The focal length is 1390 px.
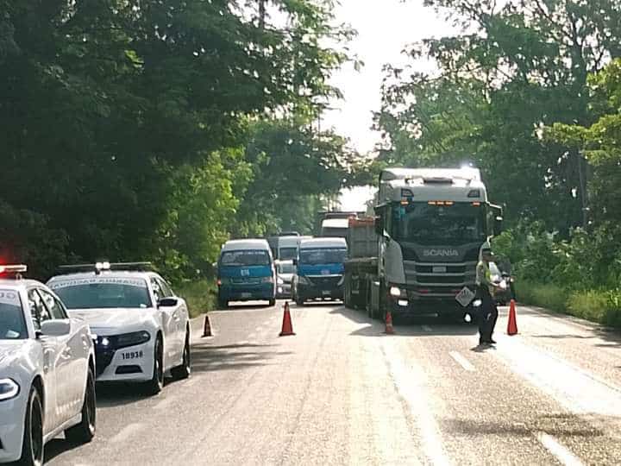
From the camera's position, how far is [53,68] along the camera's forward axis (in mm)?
24828

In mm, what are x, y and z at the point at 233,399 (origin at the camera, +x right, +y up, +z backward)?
(-900, -1945, -16156)

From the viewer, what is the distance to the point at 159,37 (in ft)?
91.3

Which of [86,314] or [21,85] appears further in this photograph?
[21,85]

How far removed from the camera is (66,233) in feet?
93.7

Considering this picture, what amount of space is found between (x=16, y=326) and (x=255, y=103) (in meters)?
16.4

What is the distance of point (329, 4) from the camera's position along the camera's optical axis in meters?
30.7

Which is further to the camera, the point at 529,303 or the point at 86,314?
the point at 529,303

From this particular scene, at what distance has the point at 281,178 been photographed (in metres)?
79.1

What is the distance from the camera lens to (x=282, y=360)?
22047mm

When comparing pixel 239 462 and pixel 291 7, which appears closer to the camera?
pixel 239 462

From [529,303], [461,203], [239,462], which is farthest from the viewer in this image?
[529,303]

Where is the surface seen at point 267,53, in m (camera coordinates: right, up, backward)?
(-0.85, 3.58, -27.62)

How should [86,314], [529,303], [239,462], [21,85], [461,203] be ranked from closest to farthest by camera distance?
1. [239,462]
2. [86,314]
3. [21,85]
4. [461,203]
5. [529,303]

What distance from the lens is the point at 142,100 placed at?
26250 millimetres

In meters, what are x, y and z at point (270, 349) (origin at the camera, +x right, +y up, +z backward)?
(-0.72, -2.08, -24.86)

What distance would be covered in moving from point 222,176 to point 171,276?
14380 millimetres

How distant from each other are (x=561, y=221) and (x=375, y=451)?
167 ft

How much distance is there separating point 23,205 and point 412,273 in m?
8.76

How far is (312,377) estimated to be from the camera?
18.8 meters

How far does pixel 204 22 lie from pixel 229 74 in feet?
3.92

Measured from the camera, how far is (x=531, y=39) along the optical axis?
2302 inches

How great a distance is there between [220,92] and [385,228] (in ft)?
20.4
